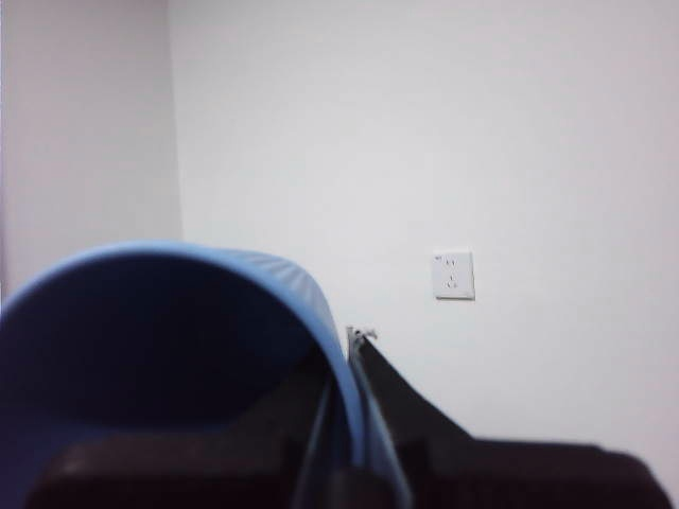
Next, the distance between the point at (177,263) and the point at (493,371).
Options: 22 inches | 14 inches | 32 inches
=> 32 inches
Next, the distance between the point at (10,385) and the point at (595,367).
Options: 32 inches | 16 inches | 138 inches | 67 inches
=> 32 inches
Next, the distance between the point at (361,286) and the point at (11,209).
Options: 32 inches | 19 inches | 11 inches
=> 32 inches
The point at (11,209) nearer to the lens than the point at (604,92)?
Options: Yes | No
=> No
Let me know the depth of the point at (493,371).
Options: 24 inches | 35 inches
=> 35 inches
